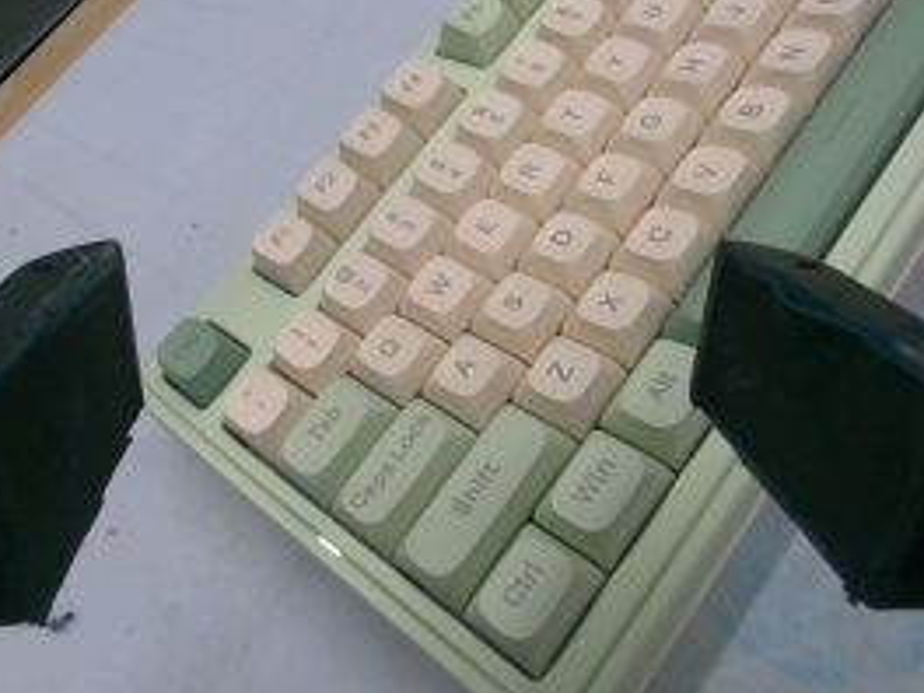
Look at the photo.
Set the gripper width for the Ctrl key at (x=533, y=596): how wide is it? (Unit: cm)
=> 1.6 cm
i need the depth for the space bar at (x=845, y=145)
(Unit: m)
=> 0.158 m
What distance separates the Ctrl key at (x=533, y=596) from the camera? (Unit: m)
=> 0.137 m
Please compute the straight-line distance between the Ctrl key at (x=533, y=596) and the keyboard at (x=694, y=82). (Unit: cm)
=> 12.5 cm
